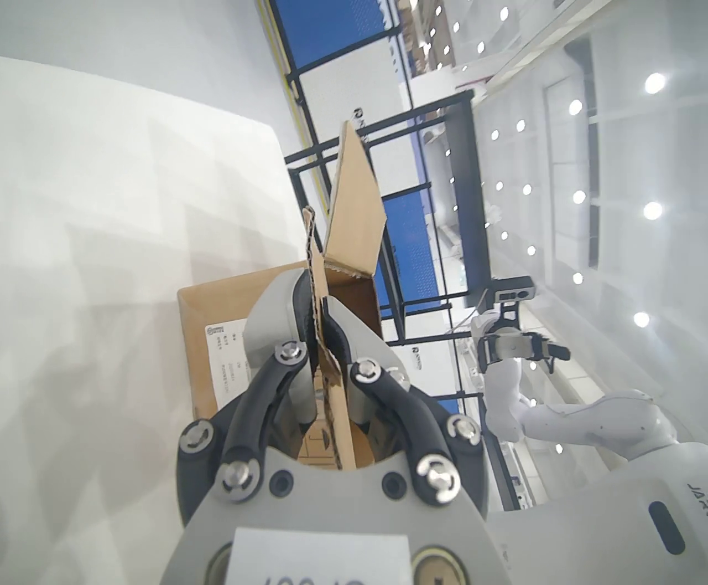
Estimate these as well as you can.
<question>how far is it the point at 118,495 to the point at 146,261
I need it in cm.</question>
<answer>18.7 centimetres</answer>
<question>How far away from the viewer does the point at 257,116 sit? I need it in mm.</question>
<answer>Roughly 1893 millimetres from the viewpoint.</answer>
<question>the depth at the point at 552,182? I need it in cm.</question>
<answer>416.9 centimetres or so.</answer>
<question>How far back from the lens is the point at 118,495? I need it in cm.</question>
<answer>Close to 17.3 centimetres.</answer>
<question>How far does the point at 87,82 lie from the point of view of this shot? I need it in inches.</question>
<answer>Approximately 8.0 inches.</answer>
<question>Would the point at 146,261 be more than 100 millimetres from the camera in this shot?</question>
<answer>yes</answer>
